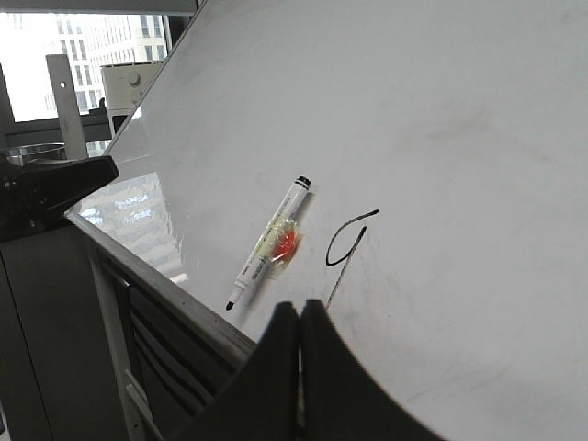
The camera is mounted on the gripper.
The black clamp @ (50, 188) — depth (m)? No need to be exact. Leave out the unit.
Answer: 0.39
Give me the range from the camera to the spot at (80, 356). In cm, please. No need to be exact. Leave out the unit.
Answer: 114
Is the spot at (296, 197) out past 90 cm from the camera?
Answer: nope
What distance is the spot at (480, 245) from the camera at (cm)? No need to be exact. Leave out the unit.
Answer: 30
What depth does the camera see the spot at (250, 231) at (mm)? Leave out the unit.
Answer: 479
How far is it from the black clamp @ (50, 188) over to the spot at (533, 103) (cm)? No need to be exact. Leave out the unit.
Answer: 39
